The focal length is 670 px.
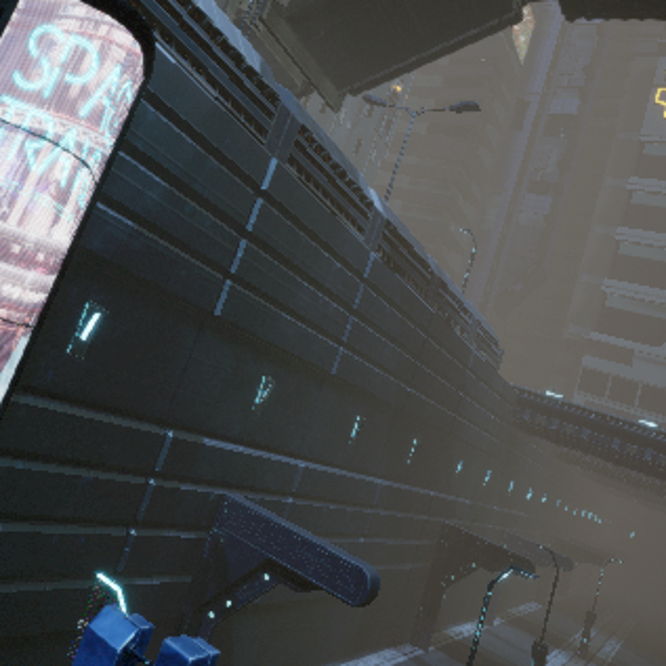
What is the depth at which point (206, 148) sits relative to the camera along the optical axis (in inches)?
475

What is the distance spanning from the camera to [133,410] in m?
12.4

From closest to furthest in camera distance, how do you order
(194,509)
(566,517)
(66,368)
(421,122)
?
(66,368), (194,509), (566,517), (421,122)

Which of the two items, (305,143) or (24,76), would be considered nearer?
(24,76)

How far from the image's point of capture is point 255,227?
1392 cm

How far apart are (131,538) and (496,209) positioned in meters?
68.4

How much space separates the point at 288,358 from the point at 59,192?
8.65 meters

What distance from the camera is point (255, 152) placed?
13.2 metres

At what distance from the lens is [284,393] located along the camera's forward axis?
17.3 metres

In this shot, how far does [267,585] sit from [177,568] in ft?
6.17

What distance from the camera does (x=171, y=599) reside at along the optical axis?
48.6ft

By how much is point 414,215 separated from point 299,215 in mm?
55976

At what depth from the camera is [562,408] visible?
3747cm

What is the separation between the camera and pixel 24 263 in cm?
934

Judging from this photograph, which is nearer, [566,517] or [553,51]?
[566,517]

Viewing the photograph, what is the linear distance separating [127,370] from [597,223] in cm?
7910

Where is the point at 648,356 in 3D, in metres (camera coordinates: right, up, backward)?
(30.39, -1.33, -74.85)

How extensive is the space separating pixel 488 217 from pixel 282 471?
62.9 m

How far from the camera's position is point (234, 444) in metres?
15.9

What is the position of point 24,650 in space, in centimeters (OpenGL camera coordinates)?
(-524, -523, -1169)

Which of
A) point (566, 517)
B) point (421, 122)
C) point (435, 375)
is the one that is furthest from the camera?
point (421, 122)

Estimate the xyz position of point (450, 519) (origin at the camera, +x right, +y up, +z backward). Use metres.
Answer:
(4.79, -7.81, -32.92)

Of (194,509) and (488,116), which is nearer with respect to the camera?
(194,509)
